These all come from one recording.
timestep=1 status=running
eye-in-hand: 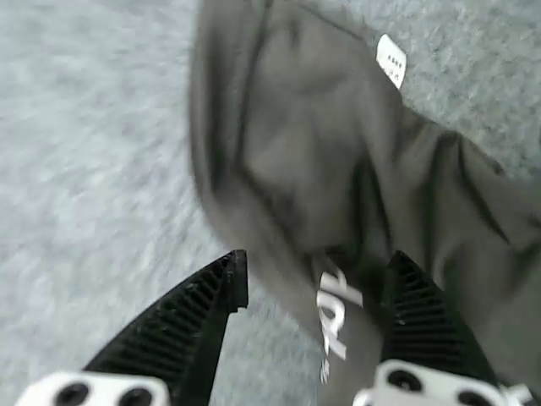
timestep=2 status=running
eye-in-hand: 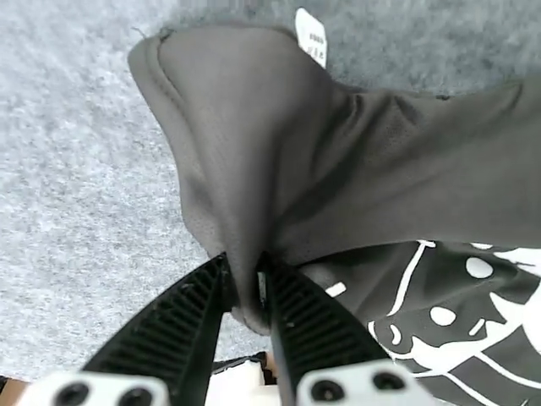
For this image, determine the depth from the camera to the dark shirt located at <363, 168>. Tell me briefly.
14.5 cm or so.
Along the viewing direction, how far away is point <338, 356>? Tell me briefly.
I'd say 8.4 cm.
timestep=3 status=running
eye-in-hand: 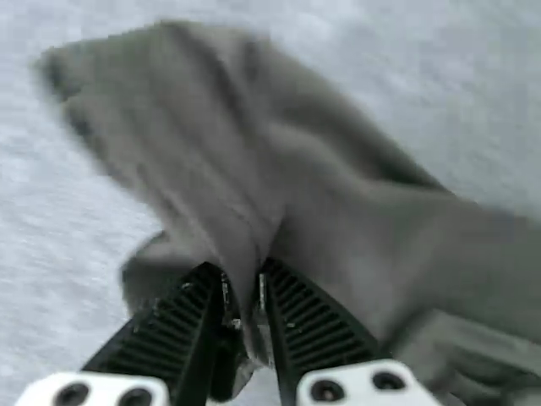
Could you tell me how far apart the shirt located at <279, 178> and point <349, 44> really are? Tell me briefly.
Estimated: 5.9 cm.
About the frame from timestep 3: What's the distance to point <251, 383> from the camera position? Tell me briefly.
Point <251, 383> sits about 21.0 cm away.
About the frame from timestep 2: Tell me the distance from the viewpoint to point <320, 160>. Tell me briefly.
Depth: 14.2 cm.
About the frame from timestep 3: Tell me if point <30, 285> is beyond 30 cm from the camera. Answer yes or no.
no
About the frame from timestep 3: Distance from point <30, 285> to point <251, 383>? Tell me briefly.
Best guess: 12.4 cm.
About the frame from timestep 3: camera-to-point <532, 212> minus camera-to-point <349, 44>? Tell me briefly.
Roughly 2.3 cm farther from the camera.
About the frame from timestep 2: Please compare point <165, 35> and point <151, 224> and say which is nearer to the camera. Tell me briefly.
Point <165, 35>, I think.
